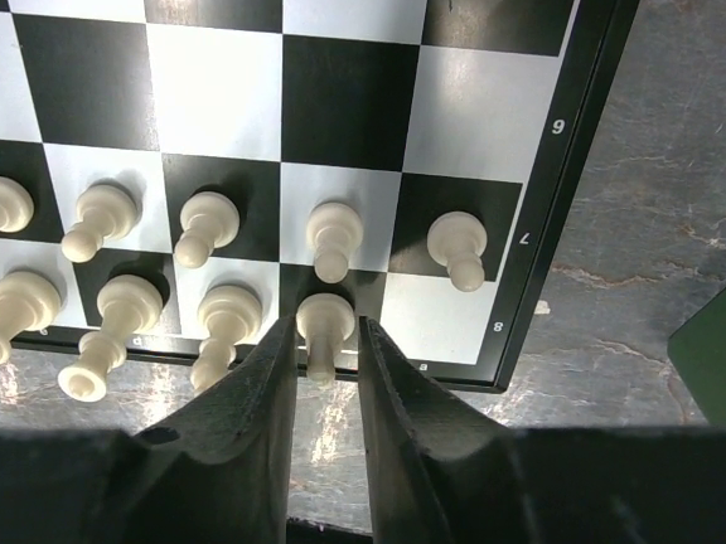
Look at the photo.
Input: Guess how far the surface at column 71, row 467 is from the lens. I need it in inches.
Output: 1.3 inches
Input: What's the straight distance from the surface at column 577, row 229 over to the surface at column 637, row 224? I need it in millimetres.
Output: 17 millimetres
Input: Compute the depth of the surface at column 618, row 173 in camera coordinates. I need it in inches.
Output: 6.2 inches
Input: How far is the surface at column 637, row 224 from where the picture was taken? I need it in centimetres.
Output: 16.8 centimetres
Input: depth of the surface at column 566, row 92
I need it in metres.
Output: 0.130 metres
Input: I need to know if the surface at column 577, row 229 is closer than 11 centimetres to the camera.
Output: no
